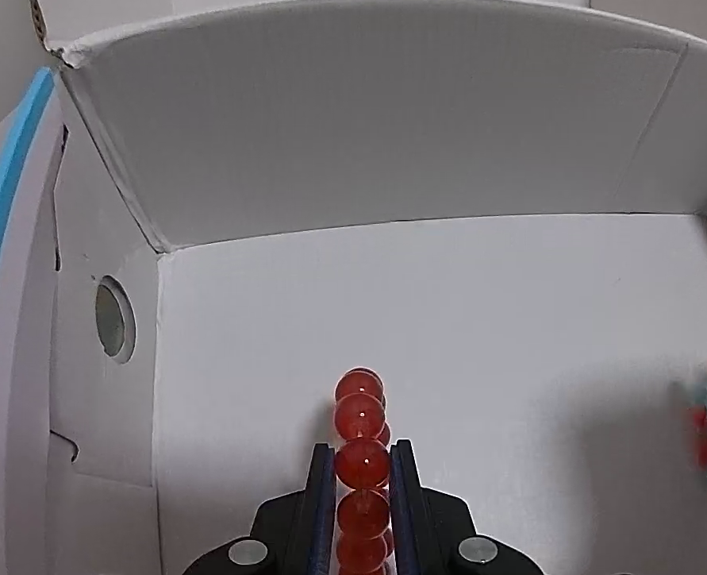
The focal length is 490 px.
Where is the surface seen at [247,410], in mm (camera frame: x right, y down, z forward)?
(-44, 50, 194)

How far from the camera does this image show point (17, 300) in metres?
0.101

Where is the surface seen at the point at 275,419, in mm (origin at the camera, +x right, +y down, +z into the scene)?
(-32, 53, 192)

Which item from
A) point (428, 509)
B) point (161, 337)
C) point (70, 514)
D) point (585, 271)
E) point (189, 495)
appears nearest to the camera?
point (428, 509)

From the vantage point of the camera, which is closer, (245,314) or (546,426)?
(546,426)

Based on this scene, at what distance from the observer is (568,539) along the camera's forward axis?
16.4 centimetres

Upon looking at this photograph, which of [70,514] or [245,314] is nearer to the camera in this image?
[70,514]

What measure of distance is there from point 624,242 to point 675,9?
187mm

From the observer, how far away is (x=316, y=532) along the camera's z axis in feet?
0.273

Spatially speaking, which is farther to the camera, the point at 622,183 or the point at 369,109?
the point at 622,183

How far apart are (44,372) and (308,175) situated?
5.17 inches

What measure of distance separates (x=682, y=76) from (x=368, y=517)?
0.213 metres

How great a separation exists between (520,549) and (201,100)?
0.207 m

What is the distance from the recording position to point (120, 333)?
17.4 cm

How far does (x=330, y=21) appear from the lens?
14.2 centimetres

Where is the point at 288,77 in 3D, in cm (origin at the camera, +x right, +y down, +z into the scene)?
(-2.2, -7.4, 15.9)

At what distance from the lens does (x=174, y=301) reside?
0.218 meters

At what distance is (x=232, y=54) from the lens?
0.481 feet

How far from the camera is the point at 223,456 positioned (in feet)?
0.603

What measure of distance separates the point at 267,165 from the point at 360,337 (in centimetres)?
8.3

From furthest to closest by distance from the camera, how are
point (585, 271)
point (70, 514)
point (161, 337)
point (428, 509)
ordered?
point (585, 271), point (161, 337), point (70, 514), point (428, 509)

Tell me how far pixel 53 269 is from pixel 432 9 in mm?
143

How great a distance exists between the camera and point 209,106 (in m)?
0.163
